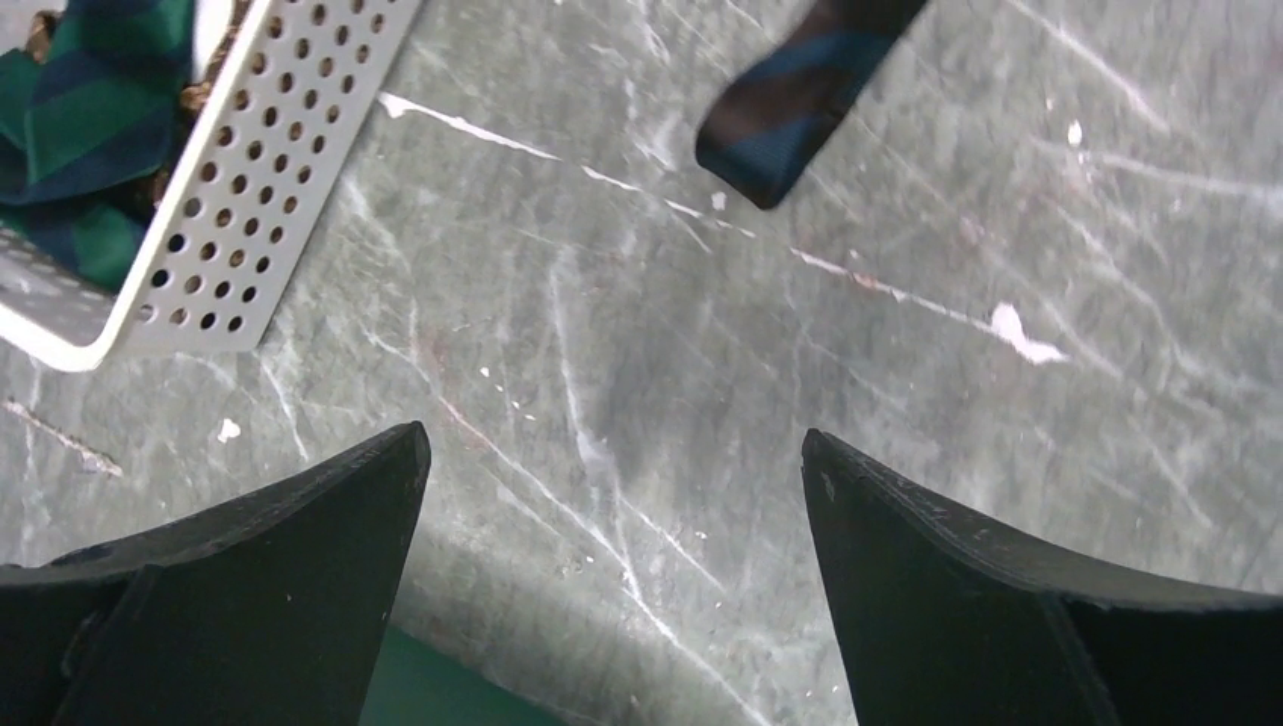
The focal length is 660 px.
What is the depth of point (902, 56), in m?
0.27
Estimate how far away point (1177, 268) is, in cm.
24.9
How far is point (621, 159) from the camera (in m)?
0.29
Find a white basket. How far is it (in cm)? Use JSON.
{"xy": [313, 49], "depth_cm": 26.1}
